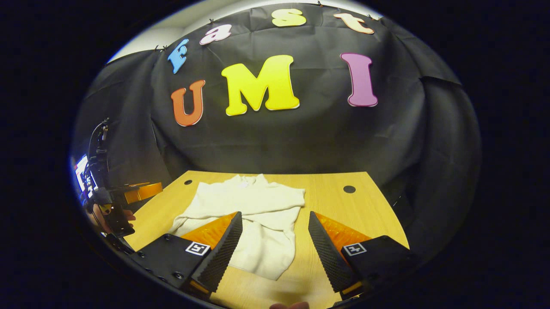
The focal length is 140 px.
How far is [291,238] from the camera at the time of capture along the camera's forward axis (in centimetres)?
31.8

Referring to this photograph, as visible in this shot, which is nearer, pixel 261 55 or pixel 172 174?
pixel 261 55

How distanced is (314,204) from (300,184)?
0.153 m

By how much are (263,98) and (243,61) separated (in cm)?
27.0

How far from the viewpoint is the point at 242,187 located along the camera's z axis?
0.623 metres

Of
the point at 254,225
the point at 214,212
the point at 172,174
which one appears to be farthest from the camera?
the point at 172,174

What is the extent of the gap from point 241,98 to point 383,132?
726mm

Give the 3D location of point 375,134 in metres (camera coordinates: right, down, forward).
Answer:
(0.484, -0.130, 0.528)

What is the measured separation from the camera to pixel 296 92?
53.7 cm

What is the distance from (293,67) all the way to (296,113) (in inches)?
9.94

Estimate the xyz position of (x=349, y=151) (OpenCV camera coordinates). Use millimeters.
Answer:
(356, -38, 599)

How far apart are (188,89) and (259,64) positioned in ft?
1.571

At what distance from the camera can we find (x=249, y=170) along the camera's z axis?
2.508 feet

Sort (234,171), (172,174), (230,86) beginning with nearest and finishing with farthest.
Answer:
1. (230,86)
2. (234,171)
3. (172,174)

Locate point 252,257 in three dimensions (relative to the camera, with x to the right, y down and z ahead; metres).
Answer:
(-0.057, 0.279, 0.251)

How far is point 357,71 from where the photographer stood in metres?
0.420

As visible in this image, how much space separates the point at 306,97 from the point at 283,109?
12.1 cm

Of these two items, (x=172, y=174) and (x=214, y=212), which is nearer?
(x=214, y=212)

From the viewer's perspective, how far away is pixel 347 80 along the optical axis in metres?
0.456

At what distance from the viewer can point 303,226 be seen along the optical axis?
1.216 ft

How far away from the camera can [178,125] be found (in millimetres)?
747

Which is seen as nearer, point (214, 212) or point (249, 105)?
point (214, 212)

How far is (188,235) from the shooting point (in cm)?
8.1
